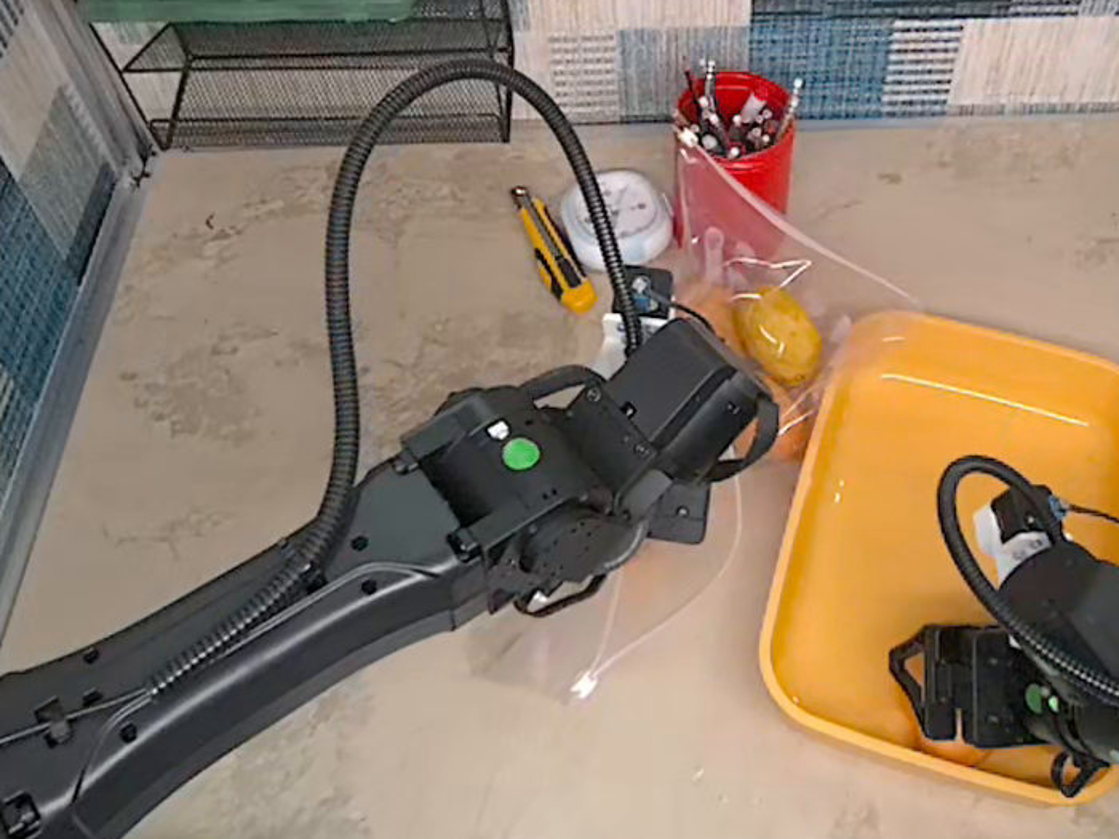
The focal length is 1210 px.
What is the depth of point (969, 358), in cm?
95.8
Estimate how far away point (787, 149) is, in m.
1.033
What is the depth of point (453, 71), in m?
0.567
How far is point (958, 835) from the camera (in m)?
0.813
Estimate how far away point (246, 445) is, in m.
1.011
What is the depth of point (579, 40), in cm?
118.7
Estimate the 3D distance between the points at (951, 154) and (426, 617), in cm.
86.1
